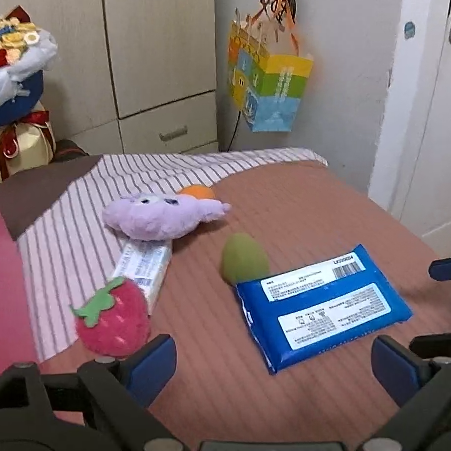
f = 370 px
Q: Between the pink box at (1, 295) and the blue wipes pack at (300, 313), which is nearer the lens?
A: It looks like the pink box is nearer.
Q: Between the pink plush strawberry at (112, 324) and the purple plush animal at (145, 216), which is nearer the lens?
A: It looks like the pink plush strawberry is nearer.
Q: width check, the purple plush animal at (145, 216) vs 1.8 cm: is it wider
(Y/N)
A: Y
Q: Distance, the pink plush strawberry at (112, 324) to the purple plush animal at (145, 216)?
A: Just about 10.0 cm.
